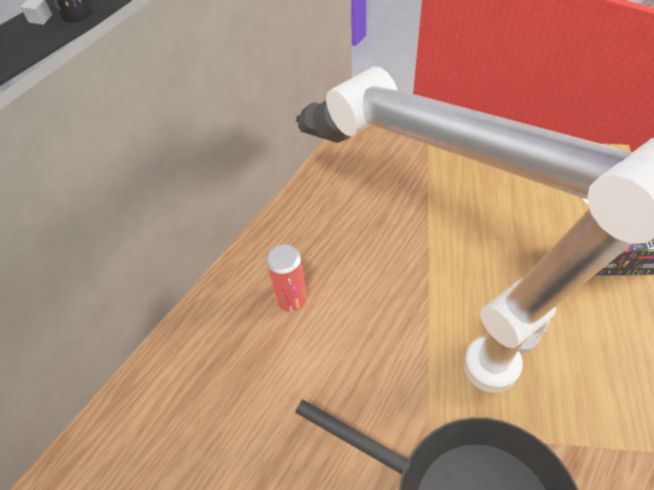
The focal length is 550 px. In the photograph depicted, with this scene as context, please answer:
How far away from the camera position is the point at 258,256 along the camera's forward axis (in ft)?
3.331

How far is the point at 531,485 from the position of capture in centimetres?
76.8

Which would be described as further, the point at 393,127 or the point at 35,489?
the point at 35,489

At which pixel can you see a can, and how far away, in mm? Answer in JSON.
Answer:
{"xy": [286, 278], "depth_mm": 851}

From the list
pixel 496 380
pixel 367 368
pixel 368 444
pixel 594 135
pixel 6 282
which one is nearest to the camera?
pixel 6 282

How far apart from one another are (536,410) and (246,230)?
1.923 feet

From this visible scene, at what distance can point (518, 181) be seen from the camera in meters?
1.085

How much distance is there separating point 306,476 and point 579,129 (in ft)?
3.448

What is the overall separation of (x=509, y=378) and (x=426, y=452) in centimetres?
16.8

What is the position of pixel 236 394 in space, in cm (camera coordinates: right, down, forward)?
(-14.2, 23.5, 86.8)

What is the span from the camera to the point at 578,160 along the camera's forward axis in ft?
1.555

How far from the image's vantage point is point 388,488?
77.9 cm

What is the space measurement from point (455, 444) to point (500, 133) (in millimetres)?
476

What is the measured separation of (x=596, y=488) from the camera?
765mm

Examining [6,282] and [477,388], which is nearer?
[6,282]

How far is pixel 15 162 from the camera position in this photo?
0.582 m

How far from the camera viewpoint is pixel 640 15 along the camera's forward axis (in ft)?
3.575

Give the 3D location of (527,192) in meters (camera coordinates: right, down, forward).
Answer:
(0.387, -0.101, 1.068)
